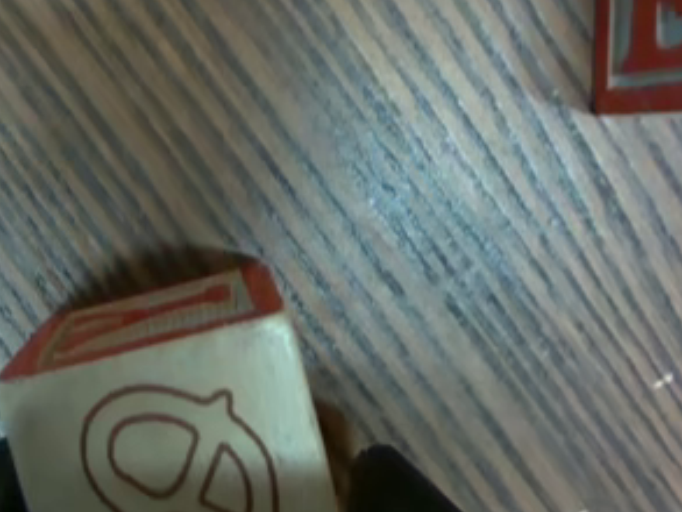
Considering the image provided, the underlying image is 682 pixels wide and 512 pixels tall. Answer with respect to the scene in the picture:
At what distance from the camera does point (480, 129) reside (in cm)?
10.3

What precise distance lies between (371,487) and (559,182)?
0.048m

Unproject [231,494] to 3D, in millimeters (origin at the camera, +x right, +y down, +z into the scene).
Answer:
(-11, 24, 78)

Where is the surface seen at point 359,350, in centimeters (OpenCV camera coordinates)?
(0.2, 1.3, 10.5)

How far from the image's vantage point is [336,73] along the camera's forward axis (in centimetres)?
9.9

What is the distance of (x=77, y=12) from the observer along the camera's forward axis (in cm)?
9.1

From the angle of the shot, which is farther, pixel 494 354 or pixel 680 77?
pixel 494 354

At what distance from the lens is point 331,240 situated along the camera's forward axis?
0.102 meters

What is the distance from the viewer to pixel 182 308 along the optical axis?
0.284 ft

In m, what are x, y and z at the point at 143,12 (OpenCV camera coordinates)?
(-0.025, -0.031, 0.093)

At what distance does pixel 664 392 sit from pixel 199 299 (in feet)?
0.220

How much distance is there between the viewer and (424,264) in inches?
4.12

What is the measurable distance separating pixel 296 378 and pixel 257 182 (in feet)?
0.101

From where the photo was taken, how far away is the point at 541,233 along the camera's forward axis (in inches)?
4.22

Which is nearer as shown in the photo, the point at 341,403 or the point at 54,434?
the point at 54,434

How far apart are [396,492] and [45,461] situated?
3.7 cm

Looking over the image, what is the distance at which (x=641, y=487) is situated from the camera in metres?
0.116

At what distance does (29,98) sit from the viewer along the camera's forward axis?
0.300ft

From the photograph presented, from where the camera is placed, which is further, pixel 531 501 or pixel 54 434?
pixel 531 501

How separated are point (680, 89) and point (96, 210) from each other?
7.0cm
